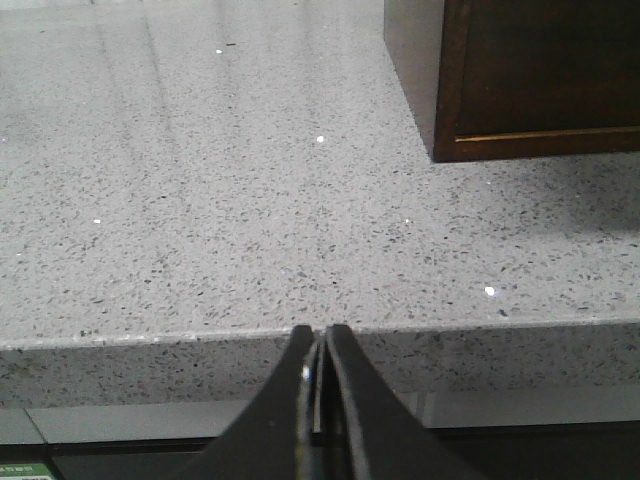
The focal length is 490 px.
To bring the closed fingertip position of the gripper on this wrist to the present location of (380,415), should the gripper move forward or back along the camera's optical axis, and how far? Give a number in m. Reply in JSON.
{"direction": "back", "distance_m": 0.041}

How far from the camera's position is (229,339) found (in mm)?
190

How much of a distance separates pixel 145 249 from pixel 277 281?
0.237ft

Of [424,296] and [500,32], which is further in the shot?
[500,32]

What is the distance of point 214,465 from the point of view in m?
0.062

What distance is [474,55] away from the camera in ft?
0.798

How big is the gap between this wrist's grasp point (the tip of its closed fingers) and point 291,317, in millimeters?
78

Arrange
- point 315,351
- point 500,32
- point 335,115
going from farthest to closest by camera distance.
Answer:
point 335,115, point 500,32, point 315,351

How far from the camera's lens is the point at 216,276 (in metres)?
0.217

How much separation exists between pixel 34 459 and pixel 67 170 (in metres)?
0.165

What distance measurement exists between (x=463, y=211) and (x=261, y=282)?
104mm

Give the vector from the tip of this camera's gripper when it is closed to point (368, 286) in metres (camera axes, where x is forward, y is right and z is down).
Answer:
(0.088, 0.020, -0.005)

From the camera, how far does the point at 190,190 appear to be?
0.280 m

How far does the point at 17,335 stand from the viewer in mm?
199

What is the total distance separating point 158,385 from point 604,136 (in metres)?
0.253

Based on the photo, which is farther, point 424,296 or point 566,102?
point 566,102

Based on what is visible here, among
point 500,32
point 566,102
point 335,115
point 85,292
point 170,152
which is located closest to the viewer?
point 85,292

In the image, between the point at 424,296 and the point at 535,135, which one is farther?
the point at 535,135

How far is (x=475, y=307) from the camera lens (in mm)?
189

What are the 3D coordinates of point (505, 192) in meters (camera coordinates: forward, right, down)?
(0.250, 0.093, -0.014)

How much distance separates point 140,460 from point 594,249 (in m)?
0.233

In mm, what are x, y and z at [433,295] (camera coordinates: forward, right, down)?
(196, 45, 30)

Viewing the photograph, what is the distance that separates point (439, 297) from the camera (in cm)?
19.5

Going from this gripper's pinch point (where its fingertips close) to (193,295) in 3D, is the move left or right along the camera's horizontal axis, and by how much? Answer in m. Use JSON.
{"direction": "left", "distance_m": 0.053}

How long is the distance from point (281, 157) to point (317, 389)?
216 millimetres

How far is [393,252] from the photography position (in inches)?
8.66

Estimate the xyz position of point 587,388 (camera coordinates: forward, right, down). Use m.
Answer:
(0.199, 0.107, 0.067)
